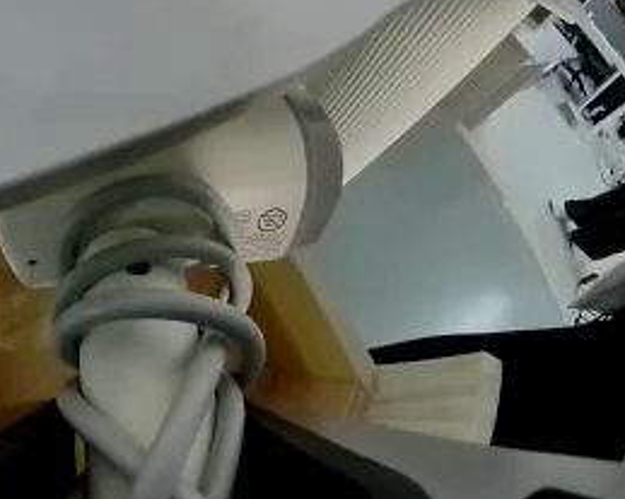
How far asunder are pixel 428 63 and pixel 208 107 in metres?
0.690

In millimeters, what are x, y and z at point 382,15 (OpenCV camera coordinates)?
(28, -74, 115)

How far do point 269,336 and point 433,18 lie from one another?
1.850 feet

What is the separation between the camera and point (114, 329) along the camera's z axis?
0.081 meters

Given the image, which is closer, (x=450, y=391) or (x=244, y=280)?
(x=244, y=280)

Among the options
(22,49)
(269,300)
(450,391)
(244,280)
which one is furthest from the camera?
(269,300)

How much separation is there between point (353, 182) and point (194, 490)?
1.182 meters

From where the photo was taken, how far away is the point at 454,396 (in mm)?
187

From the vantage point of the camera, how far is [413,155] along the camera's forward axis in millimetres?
1464

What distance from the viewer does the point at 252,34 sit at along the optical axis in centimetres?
7.9

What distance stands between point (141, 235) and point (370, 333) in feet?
3.337

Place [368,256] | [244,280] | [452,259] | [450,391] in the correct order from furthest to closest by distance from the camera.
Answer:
1. [452,259]
2. [368,256]
3. [450,391]
4. [244,280]

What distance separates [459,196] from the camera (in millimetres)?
1560

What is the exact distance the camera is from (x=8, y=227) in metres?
0.076

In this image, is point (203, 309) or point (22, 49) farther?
point (203, 309)

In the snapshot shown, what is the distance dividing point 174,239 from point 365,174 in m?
1.212

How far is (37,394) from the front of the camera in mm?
193

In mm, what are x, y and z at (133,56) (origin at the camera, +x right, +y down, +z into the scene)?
(-31, -38, 59)

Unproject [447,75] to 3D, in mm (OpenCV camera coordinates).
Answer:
(267, -306, 686)

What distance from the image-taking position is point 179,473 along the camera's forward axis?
69 mm

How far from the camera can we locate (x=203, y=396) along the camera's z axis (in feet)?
0.260

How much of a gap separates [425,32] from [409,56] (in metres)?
0.054
